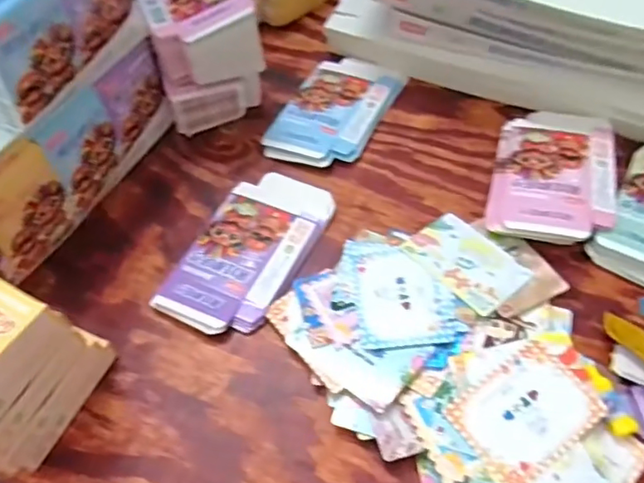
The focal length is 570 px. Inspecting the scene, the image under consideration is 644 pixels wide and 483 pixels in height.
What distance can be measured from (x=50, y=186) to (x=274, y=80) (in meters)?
0.253

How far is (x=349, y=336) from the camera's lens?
1.311 ft

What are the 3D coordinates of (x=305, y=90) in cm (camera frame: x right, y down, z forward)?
(-1.6, -14.9, 56.1)

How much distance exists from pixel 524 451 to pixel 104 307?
31.4cm

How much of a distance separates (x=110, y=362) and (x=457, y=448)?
24.5 cm

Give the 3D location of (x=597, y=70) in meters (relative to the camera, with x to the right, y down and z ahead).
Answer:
(0.242, -0.151, 0.499)

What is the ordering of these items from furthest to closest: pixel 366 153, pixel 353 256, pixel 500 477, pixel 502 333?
pixel 366 153 > pixel 353 256 > pixel 502 333 > pixel 500 477

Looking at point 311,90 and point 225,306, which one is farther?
point 311,90

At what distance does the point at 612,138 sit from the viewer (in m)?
0.491

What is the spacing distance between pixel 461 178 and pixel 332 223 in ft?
0.404

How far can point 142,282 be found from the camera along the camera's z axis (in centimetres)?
45.2

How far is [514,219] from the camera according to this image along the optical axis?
0.445 meters

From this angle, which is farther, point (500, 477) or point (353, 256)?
point (353, 256)

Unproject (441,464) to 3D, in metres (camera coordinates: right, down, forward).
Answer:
(0.073, 0.136, 0.348)

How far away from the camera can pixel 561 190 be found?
45.8 cm

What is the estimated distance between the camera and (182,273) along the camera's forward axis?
0.445 m

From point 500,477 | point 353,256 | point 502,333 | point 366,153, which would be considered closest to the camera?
point 500,477

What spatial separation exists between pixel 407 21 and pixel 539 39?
0.121 meters

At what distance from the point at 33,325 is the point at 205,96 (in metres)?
0.265

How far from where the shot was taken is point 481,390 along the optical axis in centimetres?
37.4

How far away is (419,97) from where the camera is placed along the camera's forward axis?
0.558 metres

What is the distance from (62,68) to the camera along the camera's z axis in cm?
40.3
